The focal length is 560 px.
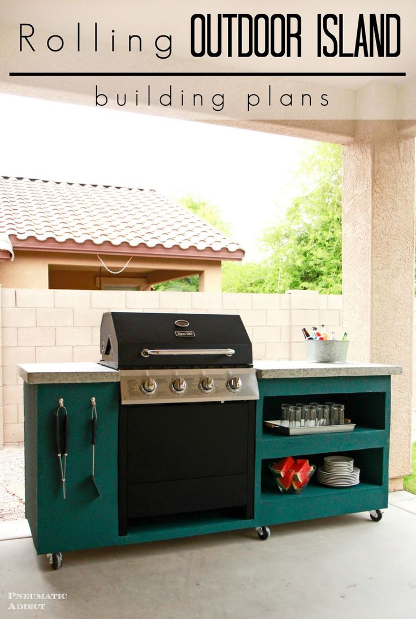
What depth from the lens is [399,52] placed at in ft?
10.7

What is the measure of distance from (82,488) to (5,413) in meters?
2.65

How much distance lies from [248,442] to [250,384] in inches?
11.6

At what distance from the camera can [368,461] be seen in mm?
3324

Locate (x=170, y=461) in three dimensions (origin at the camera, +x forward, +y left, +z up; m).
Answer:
(2.69, 0.18, -0.73)

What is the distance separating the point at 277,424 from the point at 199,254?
418cm

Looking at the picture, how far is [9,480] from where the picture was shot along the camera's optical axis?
410 cm

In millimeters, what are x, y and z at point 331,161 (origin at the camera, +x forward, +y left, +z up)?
(18609, -4089, 4902)

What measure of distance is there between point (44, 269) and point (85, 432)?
13.6ft

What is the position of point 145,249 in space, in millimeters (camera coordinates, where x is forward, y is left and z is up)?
(6719, 747, 723)

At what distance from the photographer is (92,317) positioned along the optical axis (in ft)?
16.9

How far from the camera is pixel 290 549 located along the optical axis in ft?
9.08

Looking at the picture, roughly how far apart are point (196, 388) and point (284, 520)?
0.89 metres

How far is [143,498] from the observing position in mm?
2650

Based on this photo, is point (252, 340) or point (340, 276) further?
point (340, 276)

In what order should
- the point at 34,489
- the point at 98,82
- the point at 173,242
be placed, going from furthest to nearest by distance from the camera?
the point at 173,242 → the point at 98,82 → the point at 34,489

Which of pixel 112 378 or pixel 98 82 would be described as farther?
pixel 98 82

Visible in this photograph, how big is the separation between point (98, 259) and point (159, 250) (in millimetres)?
744

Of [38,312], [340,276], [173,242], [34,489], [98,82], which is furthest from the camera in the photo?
[340,276]

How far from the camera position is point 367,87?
3705mm

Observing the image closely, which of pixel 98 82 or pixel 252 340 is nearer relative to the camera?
pixel 98 82

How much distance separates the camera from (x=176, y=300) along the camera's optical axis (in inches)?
213

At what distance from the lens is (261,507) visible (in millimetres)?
2889
